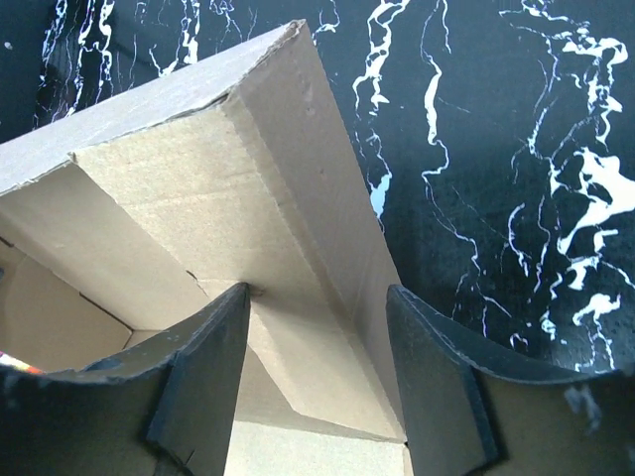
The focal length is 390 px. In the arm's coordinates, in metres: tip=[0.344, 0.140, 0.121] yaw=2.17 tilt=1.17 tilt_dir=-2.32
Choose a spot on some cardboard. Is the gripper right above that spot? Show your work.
Cardboard: at (212, 178)
Where the gripper would land: (316, 292)
Error right in the picture ~ -0.001 m
Error up in the picture ~ 0.026 m
Picture right, in the arm's axes = (cos(yaw), sin(yaw)) = (cos(2.17), sin(2.17)) = (-0.564, 0.826)
Picture up, in the arm's axes = (-sin(yaw), cos(yaw)) = (-0.826, -0.564)
Move = error right * picture right + error up * picture up = -0.001 * (-0.564, 0.826) + 0.026 * (-0.826, -0.564) = (-0.021, -0.015) m
New position = tip + move = (0.344, 0.140) + (-0.021, -0.015) = (0.323, 0.125) m
Length of the move = sqrt((-0.021)**2 + (-0.015)**2) = 0.026 m
Lined up (within 0.02 m)? 0.026 >= 0.02, so no
